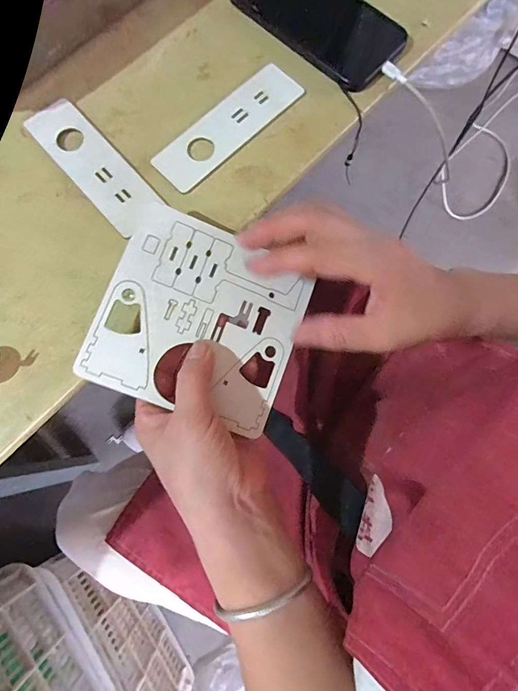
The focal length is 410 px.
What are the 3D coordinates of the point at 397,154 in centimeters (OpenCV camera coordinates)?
(38.4, -52.8, 114.2)

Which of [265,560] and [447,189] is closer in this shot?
[265,560]

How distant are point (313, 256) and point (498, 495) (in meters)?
0.171

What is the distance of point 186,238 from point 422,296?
0.176 m

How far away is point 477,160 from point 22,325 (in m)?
1.280

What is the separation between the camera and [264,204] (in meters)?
0.345

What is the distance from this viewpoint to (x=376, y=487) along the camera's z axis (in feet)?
0.996

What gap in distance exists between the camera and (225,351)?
31.3 centimetres

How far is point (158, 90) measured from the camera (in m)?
0.379

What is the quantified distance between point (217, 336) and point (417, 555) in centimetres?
19.1

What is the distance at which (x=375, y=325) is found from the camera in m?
0.274

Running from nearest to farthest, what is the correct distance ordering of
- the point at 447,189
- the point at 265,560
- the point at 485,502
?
the point at 485,502, the point at 265,560, the point at 447,189

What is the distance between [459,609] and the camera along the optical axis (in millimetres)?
192

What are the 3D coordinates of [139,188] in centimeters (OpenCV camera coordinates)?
(-10.0, -13.2, 34.7)

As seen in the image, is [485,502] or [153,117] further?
[153,117]

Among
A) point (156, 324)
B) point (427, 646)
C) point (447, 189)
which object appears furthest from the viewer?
point (447, 189)

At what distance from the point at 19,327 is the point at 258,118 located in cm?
26.8

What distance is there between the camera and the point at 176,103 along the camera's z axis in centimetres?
37.6

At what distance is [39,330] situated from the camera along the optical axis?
32.3 centimetres

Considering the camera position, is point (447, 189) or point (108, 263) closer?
point (108, 263)

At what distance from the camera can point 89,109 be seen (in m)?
0.368

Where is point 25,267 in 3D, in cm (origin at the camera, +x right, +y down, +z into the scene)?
(-19.1, -6.4, 33.7)

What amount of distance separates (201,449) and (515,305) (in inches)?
9.52
